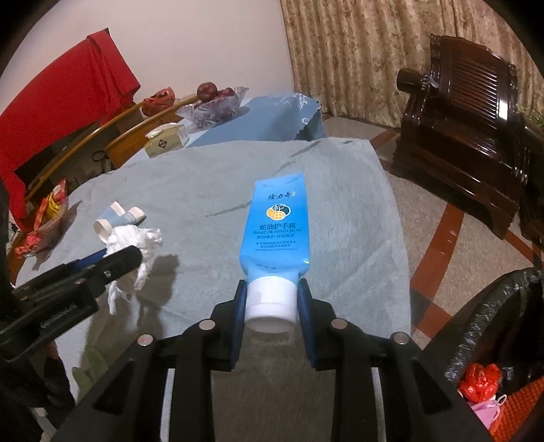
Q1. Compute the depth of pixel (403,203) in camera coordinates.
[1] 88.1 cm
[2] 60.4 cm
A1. 1

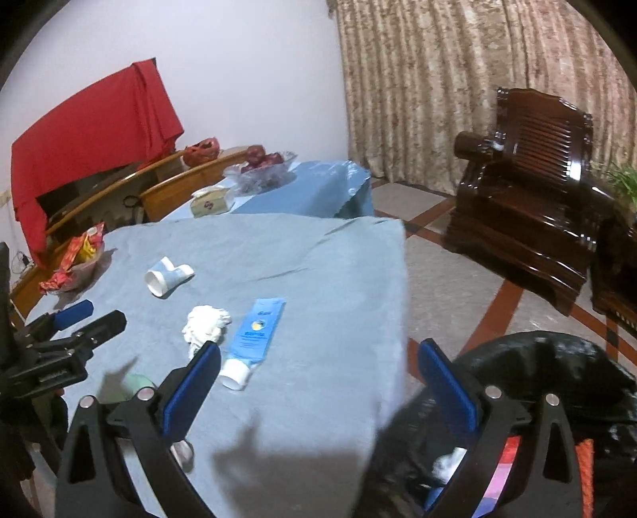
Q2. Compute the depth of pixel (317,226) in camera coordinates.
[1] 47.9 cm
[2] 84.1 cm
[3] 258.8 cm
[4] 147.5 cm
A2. 1

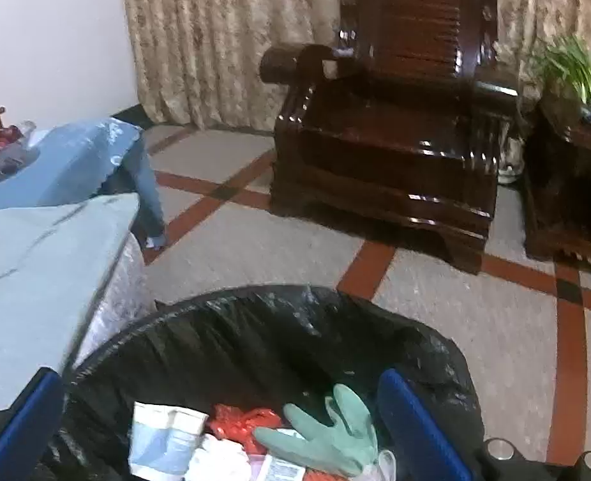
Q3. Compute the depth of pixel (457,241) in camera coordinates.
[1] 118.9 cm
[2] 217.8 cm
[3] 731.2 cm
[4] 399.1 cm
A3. 1

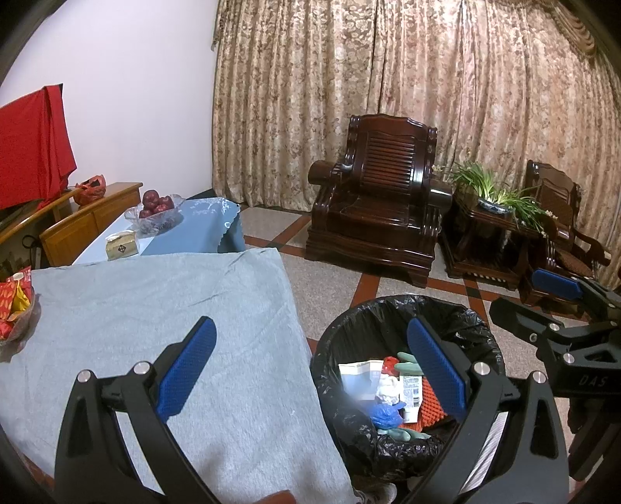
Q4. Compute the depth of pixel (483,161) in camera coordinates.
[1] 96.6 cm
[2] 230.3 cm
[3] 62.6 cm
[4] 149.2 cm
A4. 4

